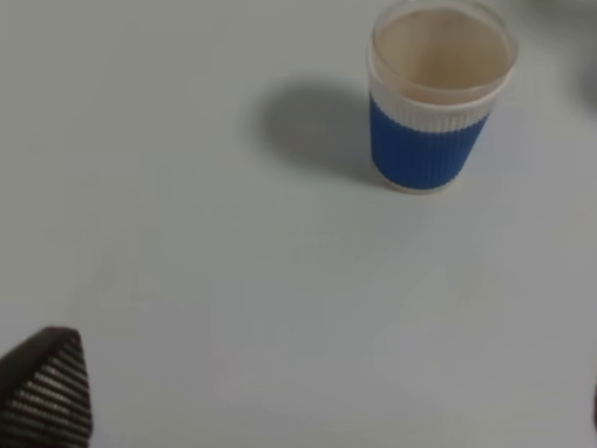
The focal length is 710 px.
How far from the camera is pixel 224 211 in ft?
0.860

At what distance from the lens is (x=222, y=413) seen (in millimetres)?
224

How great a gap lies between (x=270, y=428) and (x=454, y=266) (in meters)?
0.084

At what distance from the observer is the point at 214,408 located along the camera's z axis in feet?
0.737

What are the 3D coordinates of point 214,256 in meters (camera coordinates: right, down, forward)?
(-0.030, 0.011, 0.253)

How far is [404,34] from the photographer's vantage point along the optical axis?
228 millimetres

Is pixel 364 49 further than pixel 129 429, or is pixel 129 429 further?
pixel 364 49

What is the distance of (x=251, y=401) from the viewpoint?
0.226 meters

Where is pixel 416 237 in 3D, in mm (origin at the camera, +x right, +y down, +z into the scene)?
(43, 5, 257)

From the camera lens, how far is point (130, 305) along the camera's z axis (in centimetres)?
24.3

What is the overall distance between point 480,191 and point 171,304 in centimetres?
12.0

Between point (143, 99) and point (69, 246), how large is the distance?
0.234 feet

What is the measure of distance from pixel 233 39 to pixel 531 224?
14.6cm

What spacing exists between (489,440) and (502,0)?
0.643 feet

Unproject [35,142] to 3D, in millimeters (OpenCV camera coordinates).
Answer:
(-103, -32, 278)

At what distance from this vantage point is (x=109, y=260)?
0.824ft

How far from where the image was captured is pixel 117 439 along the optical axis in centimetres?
22.0

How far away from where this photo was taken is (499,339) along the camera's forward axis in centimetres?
23.7

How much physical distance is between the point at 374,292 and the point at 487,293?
38 millimetres
